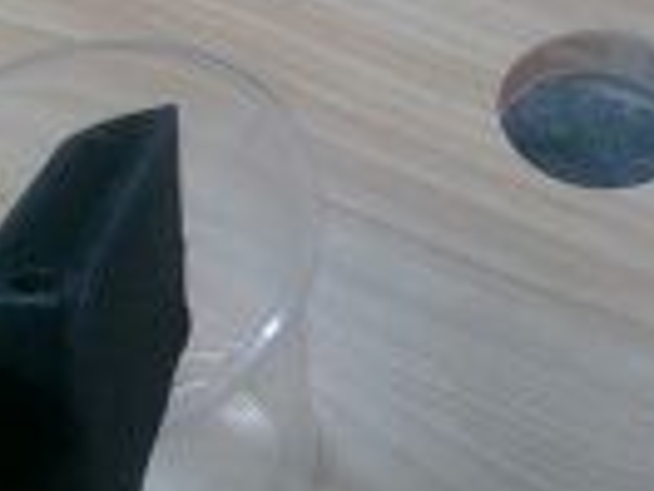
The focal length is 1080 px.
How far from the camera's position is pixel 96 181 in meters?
0.09

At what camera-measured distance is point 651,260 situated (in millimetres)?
246

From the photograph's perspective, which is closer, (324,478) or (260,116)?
(260,116)

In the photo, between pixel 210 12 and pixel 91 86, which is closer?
pixel 91 86

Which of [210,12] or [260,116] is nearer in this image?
[260,116]

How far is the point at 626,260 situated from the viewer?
0.811 ft

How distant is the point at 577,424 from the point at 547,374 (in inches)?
0.49

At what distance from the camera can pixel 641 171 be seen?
26.6 centimetres

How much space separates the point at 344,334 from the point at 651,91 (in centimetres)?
10.8

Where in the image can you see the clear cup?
(245, 433)

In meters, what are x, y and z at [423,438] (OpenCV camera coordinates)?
(0.020, 0.040, 0.231)

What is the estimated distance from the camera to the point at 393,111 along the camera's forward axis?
0.28 meters

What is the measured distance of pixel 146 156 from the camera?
0.10 metres

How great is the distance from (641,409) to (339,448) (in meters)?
0.06

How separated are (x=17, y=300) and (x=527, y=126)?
0.749 feet

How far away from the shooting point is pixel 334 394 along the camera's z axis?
238mm

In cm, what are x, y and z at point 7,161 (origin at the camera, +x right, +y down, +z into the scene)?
(-5.2, -1.4, 17.5)

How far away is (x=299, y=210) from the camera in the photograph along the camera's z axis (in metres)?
0.15
